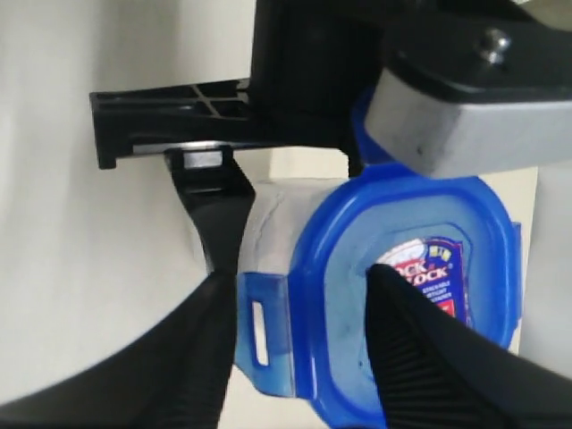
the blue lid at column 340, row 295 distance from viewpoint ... 0.126 meters
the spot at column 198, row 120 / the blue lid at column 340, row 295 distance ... 0.070 meters
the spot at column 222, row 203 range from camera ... 0.138 meters
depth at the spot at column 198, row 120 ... 0.140 meters
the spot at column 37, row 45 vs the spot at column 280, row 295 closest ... the spot at column 280, row 295
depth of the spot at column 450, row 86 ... 0.086 meters
